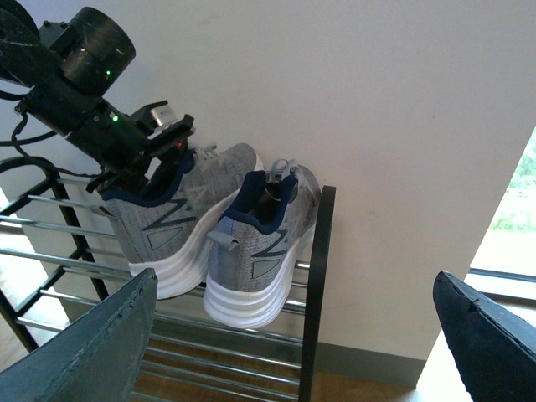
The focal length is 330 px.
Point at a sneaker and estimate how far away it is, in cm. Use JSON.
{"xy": [261, 230], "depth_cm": 29.5}
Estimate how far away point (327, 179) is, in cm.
53.1
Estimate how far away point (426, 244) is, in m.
0.568
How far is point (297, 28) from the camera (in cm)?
42.4
